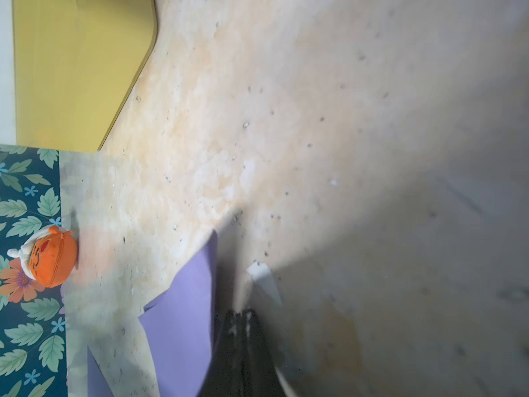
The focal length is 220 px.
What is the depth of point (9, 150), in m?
0.631
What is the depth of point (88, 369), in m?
0.346
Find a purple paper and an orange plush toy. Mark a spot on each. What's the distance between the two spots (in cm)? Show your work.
Purple paper: at (176, 319), depth ≈ 13.5 cm
Orange plush toy: at (48, 253), depth ≈ 36.5 cm
Offset in the image plane ≈ 27.0 cm
Depth offset = 36.5 − 13.5 = 23.0 cm
Straight-line distance = √(offset in the image plane² + depth offset²) = √(27.0² + 23.0²) = 35.5 cm
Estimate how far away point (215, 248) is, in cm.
11.3
